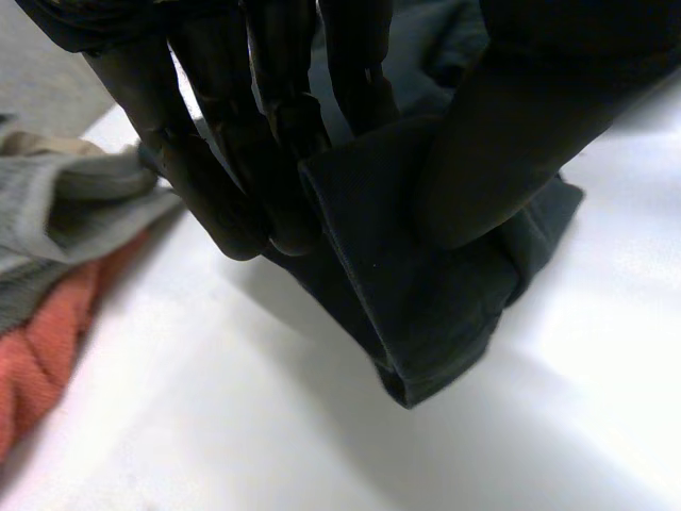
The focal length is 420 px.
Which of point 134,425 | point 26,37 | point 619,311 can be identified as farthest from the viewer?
point 26,37

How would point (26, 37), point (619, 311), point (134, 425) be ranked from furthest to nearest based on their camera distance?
point (26, 37) → point (134, 425) → point (619, 311)

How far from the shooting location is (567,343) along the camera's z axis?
18.7 centimetres

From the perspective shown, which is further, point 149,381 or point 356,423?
point 149,381

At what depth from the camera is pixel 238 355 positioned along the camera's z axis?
25.0 centimetres

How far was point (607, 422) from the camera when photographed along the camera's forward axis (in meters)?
0.166

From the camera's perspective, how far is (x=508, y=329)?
19.9 cm

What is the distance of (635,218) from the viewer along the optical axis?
209 millimetres

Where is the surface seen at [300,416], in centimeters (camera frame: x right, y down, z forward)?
(-2.1, 8.1, 21.5)

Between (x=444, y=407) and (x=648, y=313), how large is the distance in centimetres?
9.9

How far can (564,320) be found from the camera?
0.633 ft

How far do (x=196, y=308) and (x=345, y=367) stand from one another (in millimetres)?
122

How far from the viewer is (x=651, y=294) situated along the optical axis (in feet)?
0.614

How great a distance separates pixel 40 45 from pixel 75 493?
60.9cm

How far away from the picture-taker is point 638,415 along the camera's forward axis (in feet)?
0.539

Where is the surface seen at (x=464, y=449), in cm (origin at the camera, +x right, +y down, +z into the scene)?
(5.3, 8.2, 17.9)

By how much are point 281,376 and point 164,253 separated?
6.26 inches

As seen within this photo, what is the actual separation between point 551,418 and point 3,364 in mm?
307

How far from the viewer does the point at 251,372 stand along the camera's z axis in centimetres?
24.1

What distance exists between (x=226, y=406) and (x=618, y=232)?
227 mm

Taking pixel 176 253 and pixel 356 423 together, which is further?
pixel 176 253

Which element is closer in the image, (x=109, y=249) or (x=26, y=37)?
(x=109, y=249)

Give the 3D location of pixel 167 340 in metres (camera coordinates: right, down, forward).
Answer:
(-0.116, 0.054, 0.278)
